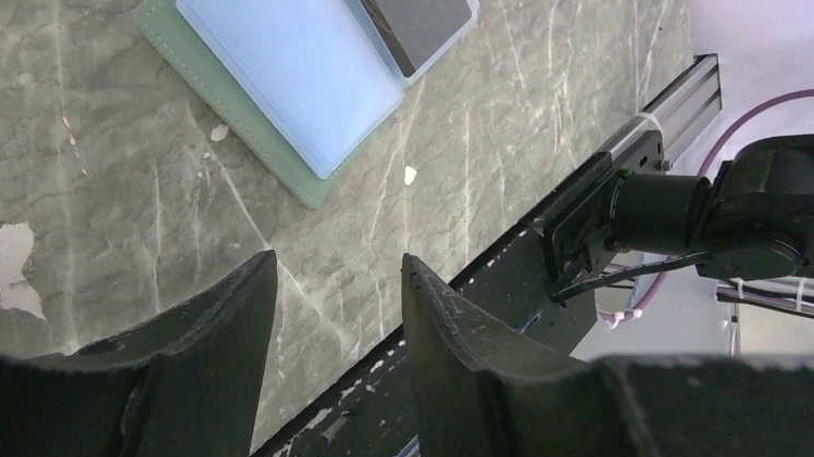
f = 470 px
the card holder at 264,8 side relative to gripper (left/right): left
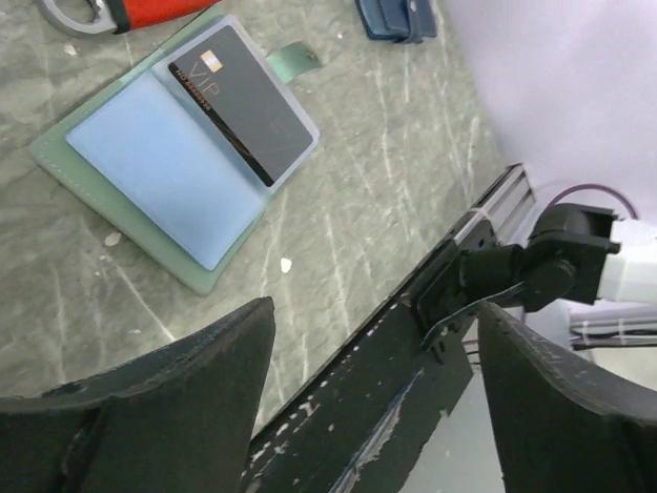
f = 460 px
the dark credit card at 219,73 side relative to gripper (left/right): left
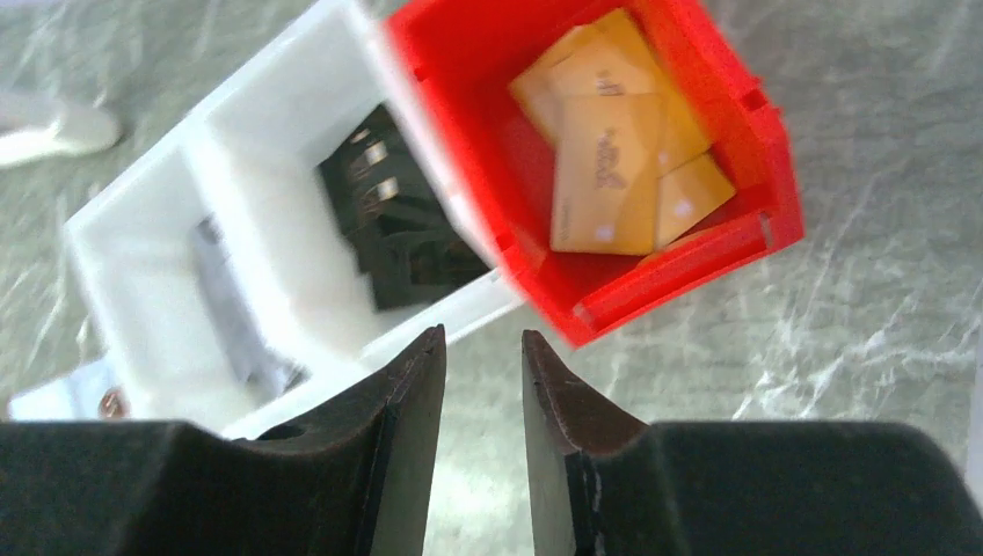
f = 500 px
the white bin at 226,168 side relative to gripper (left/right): left
